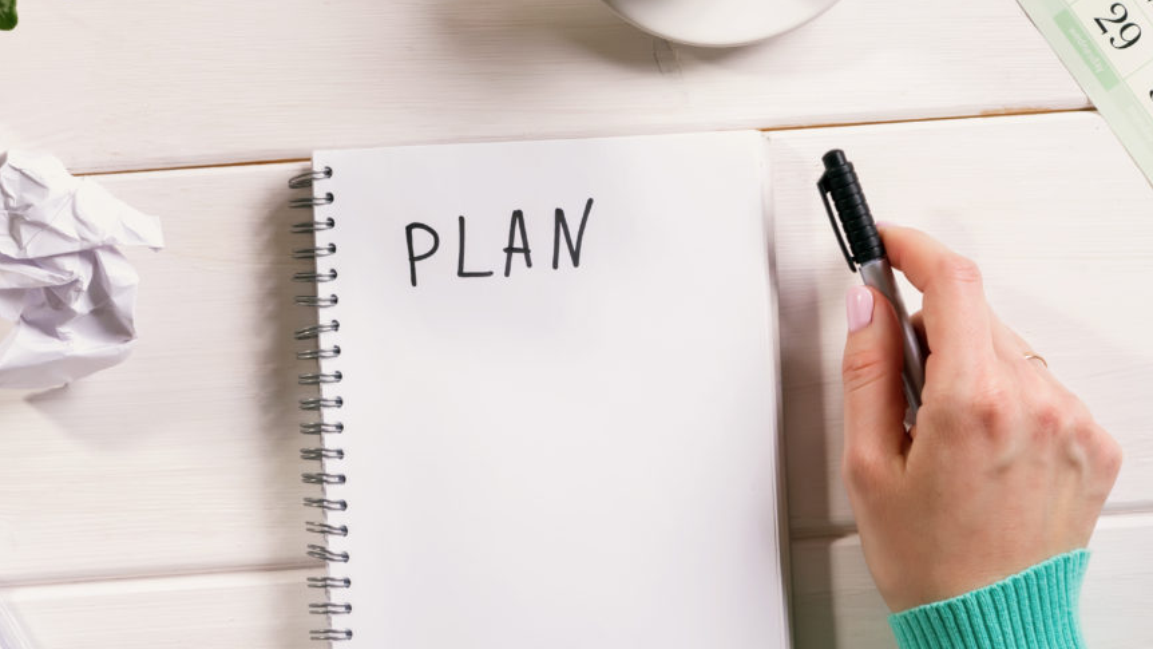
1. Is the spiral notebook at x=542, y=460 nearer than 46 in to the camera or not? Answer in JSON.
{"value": true}
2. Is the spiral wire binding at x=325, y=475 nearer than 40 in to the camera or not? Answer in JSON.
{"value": true}
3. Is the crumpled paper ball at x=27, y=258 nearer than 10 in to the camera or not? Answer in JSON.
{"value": false}
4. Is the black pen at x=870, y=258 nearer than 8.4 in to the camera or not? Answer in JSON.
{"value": false}
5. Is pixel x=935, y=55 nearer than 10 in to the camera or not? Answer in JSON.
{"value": false}
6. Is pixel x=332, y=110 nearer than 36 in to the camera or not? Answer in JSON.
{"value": true}
